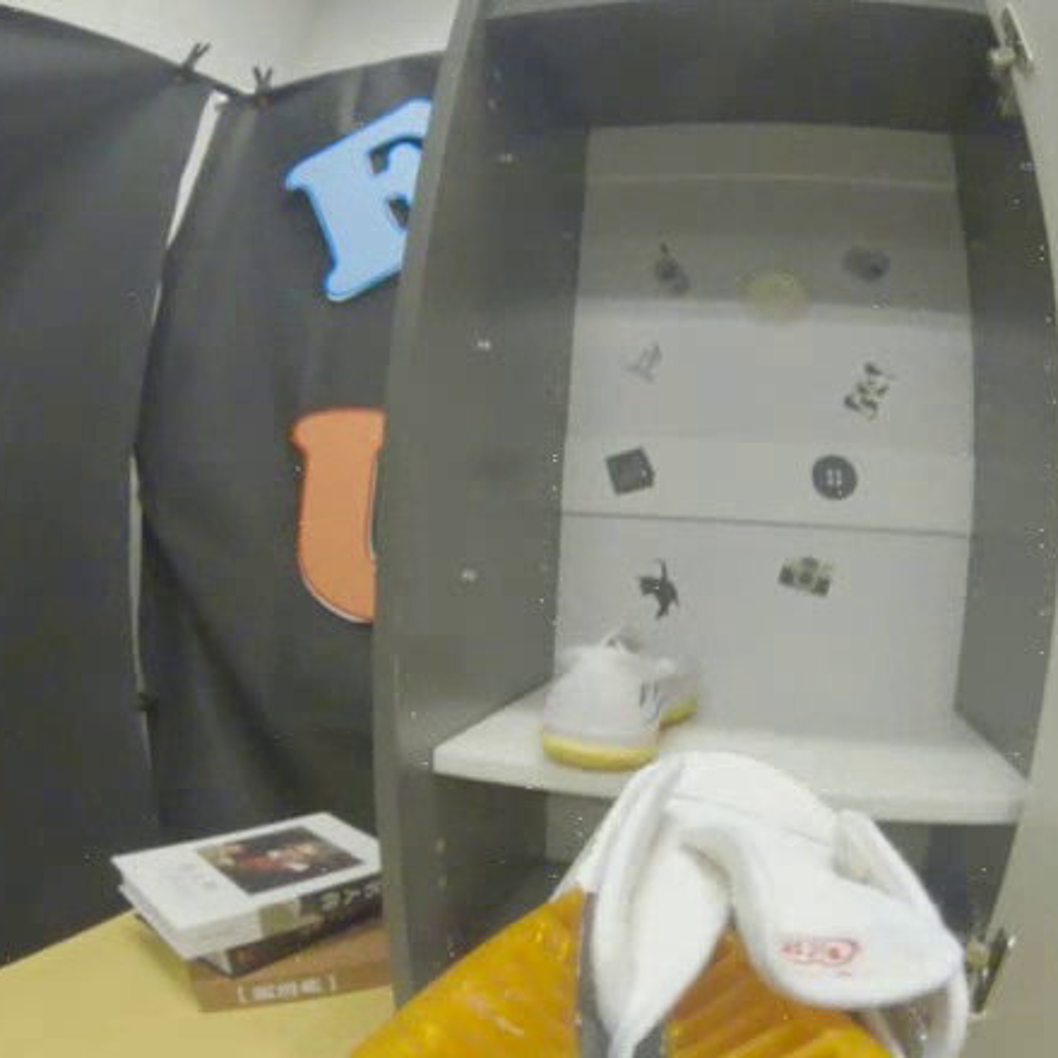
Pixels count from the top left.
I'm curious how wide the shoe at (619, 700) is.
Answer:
6.6 cm
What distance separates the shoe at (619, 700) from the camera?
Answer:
40.5 cm
